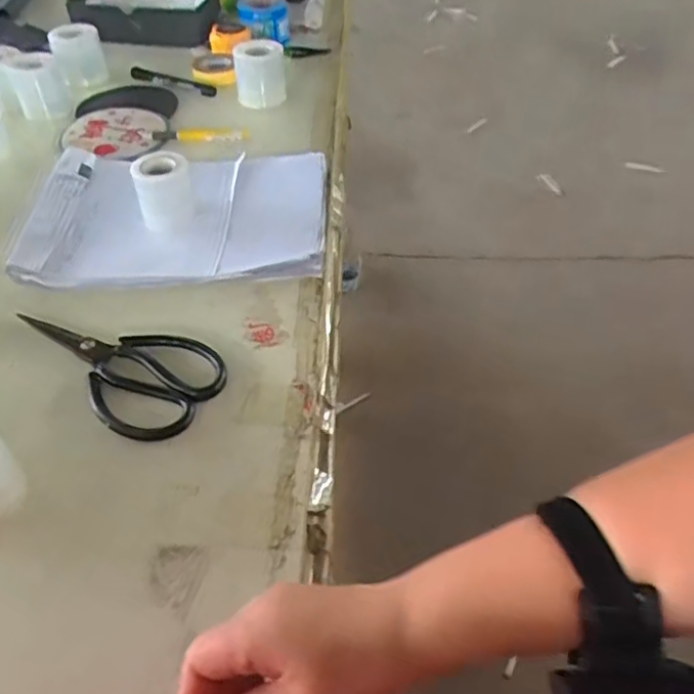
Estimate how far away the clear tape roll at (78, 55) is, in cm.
95.8
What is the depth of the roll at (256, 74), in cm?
90.3
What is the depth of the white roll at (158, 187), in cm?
69.2
